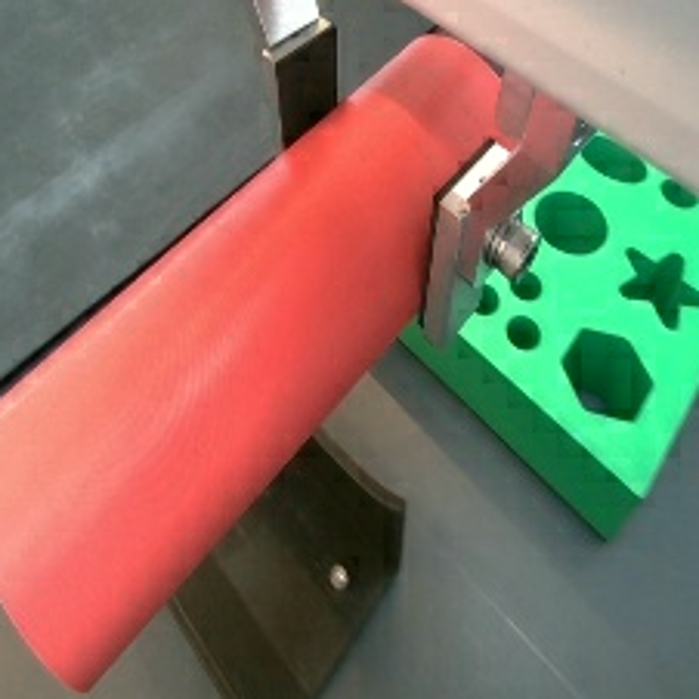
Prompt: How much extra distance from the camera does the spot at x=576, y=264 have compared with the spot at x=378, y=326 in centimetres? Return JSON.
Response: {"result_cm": 20.4}

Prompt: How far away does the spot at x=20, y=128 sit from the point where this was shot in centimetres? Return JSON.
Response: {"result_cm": 37.6}

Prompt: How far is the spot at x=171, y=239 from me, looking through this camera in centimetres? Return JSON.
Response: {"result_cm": 42.5}

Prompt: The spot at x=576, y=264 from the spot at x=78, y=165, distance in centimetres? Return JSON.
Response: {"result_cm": 39.3}

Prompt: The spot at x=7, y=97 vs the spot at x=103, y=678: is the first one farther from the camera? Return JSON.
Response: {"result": true}

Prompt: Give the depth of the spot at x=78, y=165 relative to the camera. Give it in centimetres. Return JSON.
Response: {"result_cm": 39.4}

